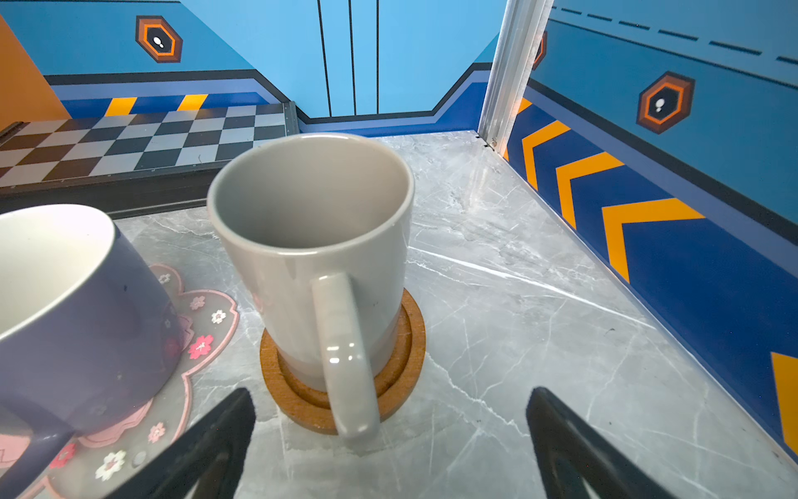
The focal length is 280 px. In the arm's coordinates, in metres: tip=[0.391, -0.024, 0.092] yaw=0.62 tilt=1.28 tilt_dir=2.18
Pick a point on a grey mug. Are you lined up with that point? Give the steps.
Grey mug: pixel (310, 216)
Going straight down, the gripper lands at: (382, 460)
Gap right in the picture ≈ -0.044 m
Gap up in the picture ≈ 0.094 m
Picture right, in the arm's axes = (cos(yaw), sin(yaw)) = (cos(0.62), sin(0.62)) = (0.814, 0.581)
Picture up, in the arm's axes = (-sin(yaw), cos(yaw)) = (-0.581, 0.814)
Move = gap right × picture right + gap up × picture up = -0.044 × (0.814, 0.581) + 0.094 × (-0.581, 0.814) = (-0.090, 0.051) m
Goal = tip + move = (0.391, -0.024) + (-0.090, 0.051) = (0.301, 0.027) m
Length of the move = √((-0.090)² + 0.051²) = 0.103 m
Lined up (within 0.02 m)? 0.103 ≥ 0.02, so no
